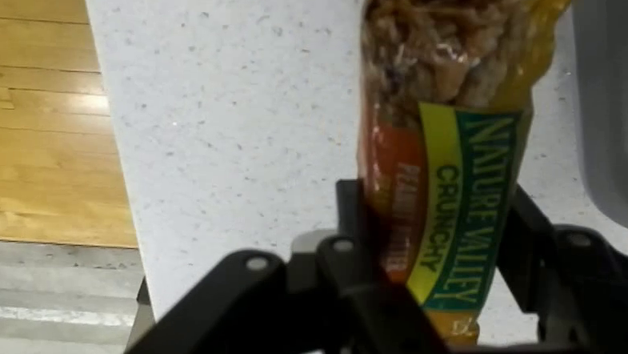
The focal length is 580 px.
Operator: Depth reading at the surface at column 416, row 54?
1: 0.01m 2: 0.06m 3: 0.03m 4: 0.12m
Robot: 4
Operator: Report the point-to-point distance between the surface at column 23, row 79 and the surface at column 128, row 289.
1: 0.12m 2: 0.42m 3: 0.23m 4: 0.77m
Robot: 4
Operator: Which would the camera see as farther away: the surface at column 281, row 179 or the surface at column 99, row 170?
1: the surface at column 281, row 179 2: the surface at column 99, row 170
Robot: 2
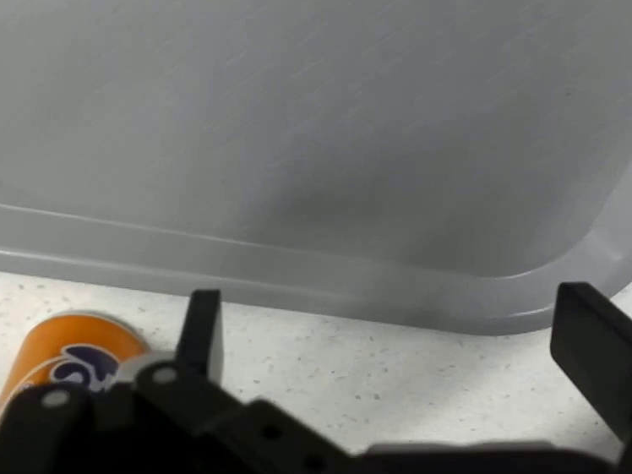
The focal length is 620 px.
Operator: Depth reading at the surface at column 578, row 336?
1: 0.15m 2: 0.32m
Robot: 1
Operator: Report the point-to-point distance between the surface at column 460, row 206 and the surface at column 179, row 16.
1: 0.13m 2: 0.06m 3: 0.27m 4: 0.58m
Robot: 1
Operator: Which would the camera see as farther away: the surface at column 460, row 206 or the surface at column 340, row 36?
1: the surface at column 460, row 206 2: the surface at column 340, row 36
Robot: 1
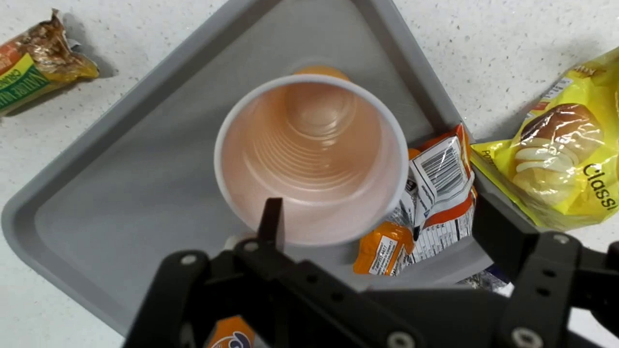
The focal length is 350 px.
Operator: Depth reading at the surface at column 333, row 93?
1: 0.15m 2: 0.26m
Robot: 2
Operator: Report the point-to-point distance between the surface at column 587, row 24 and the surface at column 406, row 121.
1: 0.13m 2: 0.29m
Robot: 1
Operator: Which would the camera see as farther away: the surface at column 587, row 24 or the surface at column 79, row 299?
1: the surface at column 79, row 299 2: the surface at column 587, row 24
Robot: 1
